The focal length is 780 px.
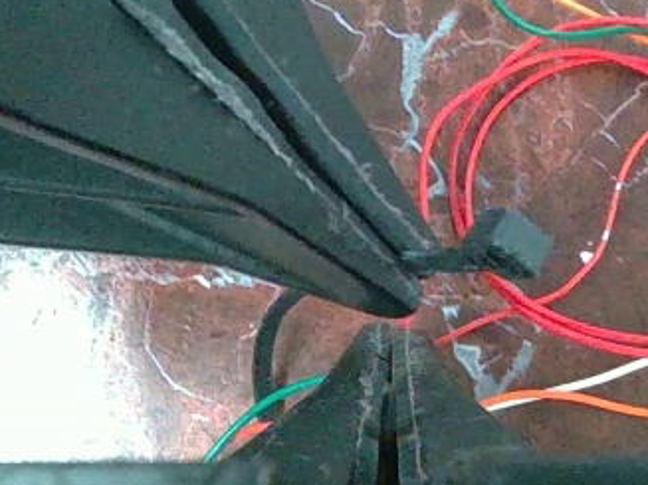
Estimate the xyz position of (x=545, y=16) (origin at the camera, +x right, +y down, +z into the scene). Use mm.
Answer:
(58, -59, 199)

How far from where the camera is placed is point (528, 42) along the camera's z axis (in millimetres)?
197

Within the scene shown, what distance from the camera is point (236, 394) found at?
0.18 meters

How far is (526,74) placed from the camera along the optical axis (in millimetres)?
195

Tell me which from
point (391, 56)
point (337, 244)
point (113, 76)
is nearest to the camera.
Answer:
point (113, 76)

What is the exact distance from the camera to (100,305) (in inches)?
7.29

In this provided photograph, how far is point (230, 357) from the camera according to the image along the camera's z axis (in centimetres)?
18.2

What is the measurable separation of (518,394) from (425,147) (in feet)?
0.21

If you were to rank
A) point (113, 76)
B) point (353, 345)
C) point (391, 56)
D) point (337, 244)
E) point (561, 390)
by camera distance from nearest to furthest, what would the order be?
1. point (113, 76)
2. point (337, 244)
3. point (353, 345)
4. point (561, 390)
5. point (391, 56)

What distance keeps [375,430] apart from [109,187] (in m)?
0.04

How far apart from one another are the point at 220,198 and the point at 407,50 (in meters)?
0.13

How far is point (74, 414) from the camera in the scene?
0.18 metres

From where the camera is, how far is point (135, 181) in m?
0.10

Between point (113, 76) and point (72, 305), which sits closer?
point (113, 76)

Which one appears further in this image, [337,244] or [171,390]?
[171,390]

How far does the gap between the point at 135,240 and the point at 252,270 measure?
0.02 metres

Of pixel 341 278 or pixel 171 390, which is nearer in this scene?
pixel 341 278

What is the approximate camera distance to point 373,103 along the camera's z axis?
0.639ft

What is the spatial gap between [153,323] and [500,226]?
0.381ft

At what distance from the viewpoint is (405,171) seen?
0.625 ft

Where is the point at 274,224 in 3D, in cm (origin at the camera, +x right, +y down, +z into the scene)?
(-0.6, -0.2, 10.0)

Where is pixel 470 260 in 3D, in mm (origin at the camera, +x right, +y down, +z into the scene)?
(18, 2, 94)
